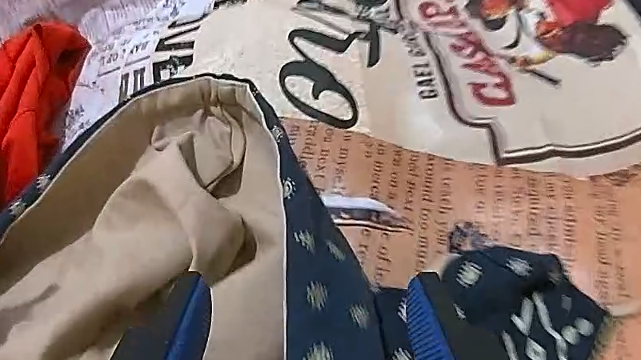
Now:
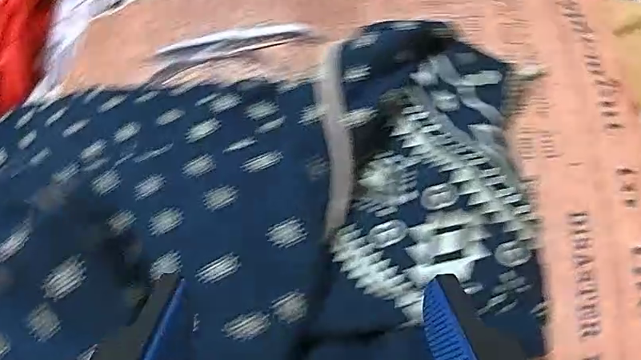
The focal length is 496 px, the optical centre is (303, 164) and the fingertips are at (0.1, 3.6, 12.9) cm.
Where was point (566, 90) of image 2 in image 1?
out of view
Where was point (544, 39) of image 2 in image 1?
[639, 263]
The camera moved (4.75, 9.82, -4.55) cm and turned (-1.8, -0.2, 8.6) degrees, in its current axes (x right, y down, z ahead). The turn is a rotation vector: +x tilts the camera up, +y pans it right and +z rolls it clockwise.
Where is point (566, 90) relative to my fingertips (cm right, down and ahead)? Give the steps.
In image 1: out of view, so can't triangulate
Depth by eye: about 25.3 cm
Right of the camera: about 15.0 cm
Down from the camera: about -4.2 cm
From the fingertips = (right, down, depth) - fingertips = (15.0, -4.2, 25.3) - (0.1, 3.6, 12.9) = (14.9, -7.8, 12.4) cm
Is that point where the fingertips would close? no
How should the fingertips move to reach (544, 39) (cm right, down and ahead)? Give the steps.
In image 1: (639, 263)
Lens distortion: too large to triangulate
Depth by eye: about 28.0 cm
Right of the camera: about 15.2 cm
Down from the camera: about -7.9 cm
From the fingertips = (right, down, depth) - fingertips = (15.2, -7.9, 28.0) - (0.1, 3.6, 12.9) = (15.1, -11.5, 15.1) cm
Is that point where the fingertips would close? no
